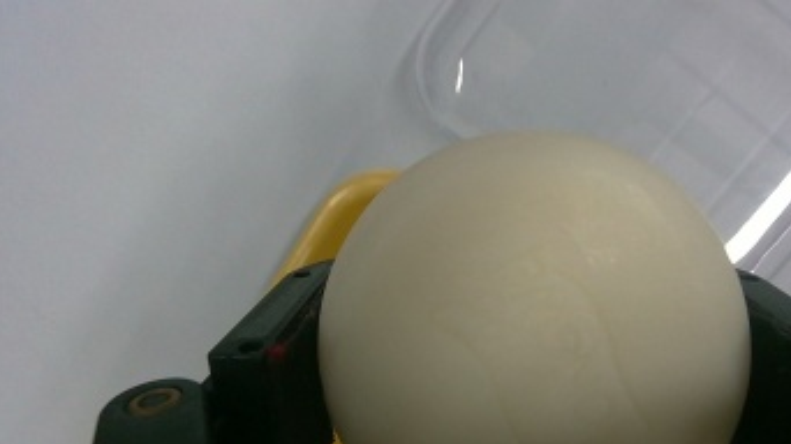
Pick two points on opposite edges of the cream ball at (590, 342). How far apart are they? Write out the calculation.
True size ≈ 6.5 cm
Edge pixels: (320, 342), (748, 342)
Size in pixels = 748 - 320 = 428 px
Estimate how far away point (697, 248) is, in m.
0.073
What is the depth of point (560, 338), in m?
0.068
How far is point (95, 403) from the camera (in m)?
0.201
